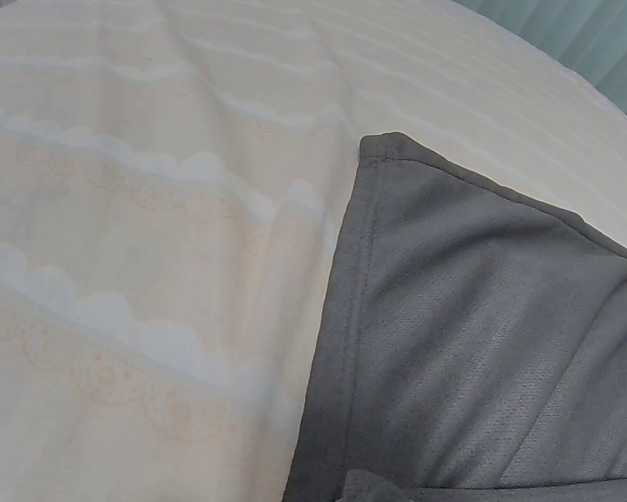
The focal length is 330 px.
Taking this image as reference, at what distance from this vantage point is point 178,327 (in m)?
0.11

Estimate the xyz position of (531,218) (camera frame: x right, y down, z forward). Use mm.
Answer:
(135, -27, 181)

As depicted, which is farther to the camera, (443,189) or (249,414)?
(443,189)

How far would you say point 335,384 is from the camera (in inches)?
4.13

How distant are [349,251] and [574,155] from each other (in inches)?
14.46

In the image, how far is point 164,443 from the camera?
86 mm

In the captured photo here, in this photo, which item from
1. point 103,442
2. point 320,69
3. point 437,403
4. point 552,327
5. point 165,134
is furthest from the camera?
point 320,69

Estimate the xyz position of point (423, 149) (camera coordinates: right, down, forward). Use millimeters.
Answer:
(67, -66, 201)

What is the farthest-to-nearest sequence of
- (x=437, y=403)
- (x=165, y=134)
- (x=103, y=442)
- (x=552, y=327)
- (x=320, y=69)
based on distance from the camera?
(x=320, y=69)
(x=165, y=134)
(x=552, y=327)
(x=437, y=403)
(x=103, y=442)

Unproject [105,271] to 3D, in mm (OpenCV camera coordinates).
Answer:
(-80, 4, 120)

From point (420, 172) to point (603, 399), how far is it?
0.16 meters

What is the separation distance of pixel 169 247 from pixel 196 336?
0.134 feet

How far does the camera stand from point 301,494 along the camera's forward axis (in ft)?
0.27

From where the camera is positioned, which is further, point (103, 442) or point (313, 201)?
point (313, 201)

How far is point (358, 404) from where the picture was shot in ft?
0.34

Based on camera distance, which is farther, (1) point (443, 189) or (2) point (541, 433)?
(1) point (443, 189)

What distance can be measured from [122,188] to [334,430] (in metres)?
0.14

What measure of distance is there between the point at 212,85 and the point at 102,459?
0.710 feet

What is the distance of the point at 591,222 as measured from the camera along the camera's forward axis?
0.775ft

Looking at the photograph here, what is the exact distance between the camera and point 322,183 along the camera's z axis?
0.559 feet

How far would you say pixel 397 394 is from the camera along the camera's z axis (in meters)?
0.10

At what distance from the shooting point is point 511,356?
12.0 cm

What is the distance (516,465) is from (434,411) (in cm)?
4.1
